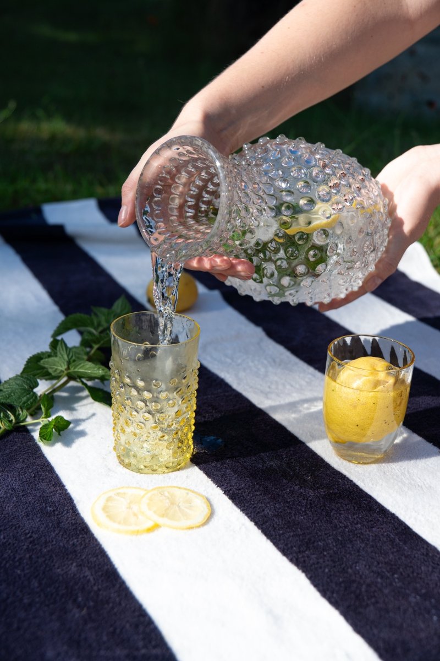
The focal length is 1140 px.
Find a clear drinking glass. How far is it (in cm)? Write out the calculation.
Pixel: (154, 392)
Edge pixels: (152, 313), (152, 472)
Span in the image = 472 - 313 = 159 px
Physical span ~ 12.9 cm
Distance from the camera = focal length * physical span / span in the image = 1140 * 12.9 / 159 = 92.5 cm
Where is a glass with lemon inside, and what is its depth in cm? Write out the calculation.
Pixel: (366, 394)
Edge pixels: (357, 462), (374, 336)
Span in the image = sqrt((374 - 357)**2 + (462 - 336)**2) = 127 px
Physical span ~ 10.3 cm
Distance from the camera = focal length * physical span / span in the image = 1140 * 10.3 / 127 = 92.5 cm
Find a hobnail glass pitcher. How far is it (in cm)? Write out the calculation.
Pixel: (267, 215)
Edge pixels: (138, 187), (385, 240)
Span in the image = sqrt((385 - 138)**2 + (240 - 187)**2) = 253 px
Physical span ~ 20.7 cm
Distance from the camera = focal length * physical span / span in the image = 1140 * 20.7 / 253 = 93.3 cm
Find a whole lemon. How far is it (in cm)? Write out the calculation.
Pixel: (182, 292)
Edge pixels: (146, 295), (197, 291)
Span in the image = sqrt((197 - 146)**2 + (295 - 291)**2) = 51 px
Physical span ~ 5.6 cm
Distance from the camera = focal length * physical span / span in the image = 1140 * 5.6 / 51 = 125.2 cm
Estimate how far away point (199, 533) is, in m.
0.857
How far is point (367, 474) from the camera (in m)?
0.929
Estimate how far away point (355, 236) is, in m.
0.951
